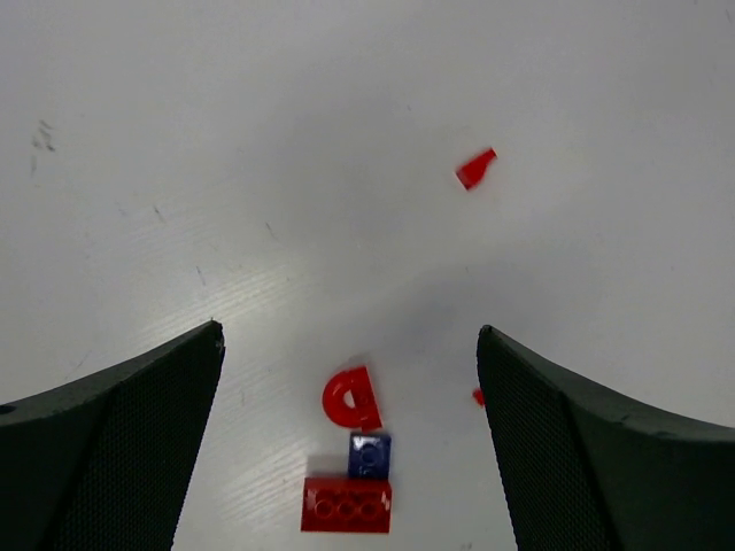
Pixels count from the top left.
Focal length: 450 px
Question: Sideways adjustment for the flat brick near [346, 505] (meters)?
Answer: Left 0.008 metres

Question: From the wrist camera view, how far is the wedge from the fingertips (meters)?
Answer: 0.261 metres

Question: In which direction and by how much should the end effector translate sideways to align with the small dark blue-purple brick near [369, 454] (meters)?
Answer: Right 0.008 metres

Question: what's the forward distance to the small dark blue-purple brick near [369, 454] from the fingertips along the tool axis
Give it in meters.
Answer: 0.033 metres

Question: Depth estimate for the flat brick near [346, 505], please. Give it in meters.
Answer: 0.322 metres

